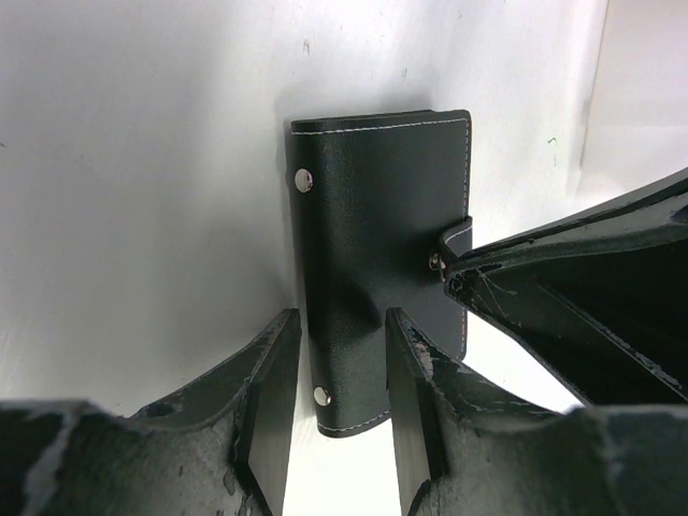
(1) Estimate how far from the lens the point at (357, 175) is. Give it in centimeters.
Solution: 14.0 cm
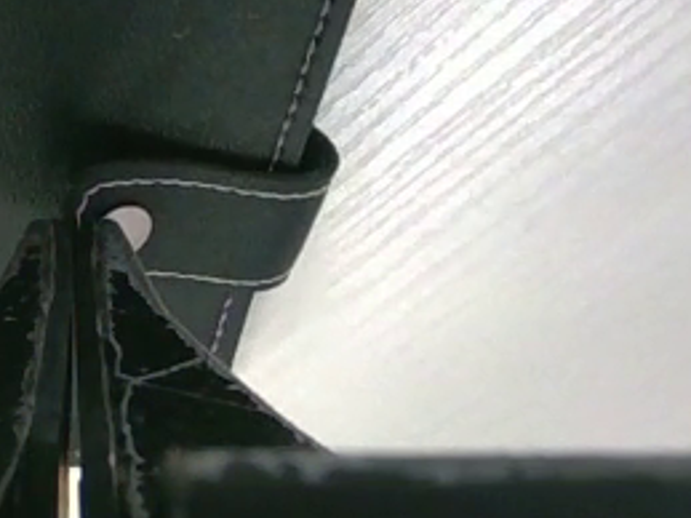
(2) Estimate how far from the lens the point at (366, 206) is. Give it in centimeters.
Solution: 18.6 cm
